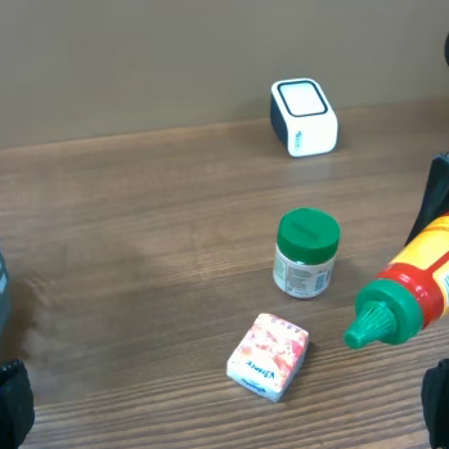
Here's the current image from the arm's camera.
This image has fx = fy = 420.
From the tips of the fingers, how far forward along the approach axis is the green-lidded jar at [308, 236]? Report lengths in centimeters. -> Still 32.2 centimeters.
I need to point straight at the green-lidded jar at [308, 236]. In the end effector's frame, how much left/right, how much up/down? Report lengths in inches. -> Shift 3.0 inches to the right and 4.9 inches down.
